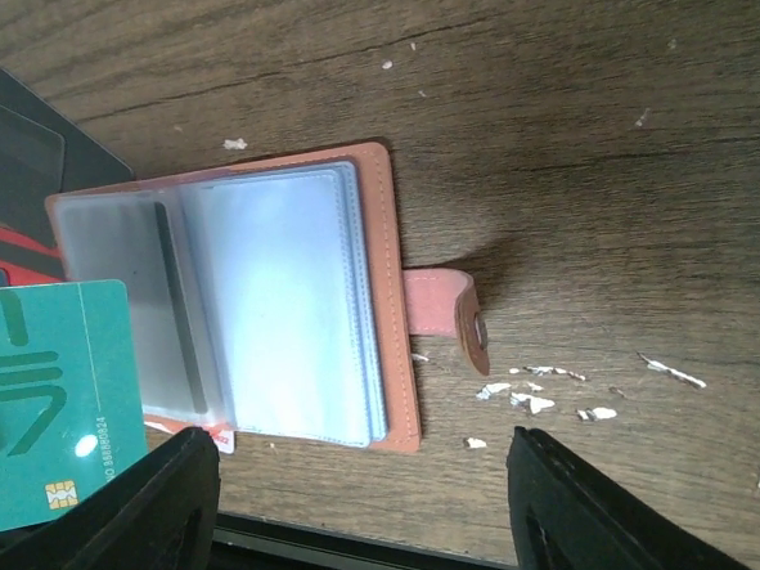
Does the teal credit card located at (41, 367) fall inside the left half of the frame?
yes
Adding atmospheric haze in post, where far objects fade toward gray, which of the teal credit card located at (41, 367) or the black card located at (4, 162) would fade more toward gray?
the black card
Pulling the black card located at (4, 162) to centre it in the picture: is the trailing edge its right or left side?
left
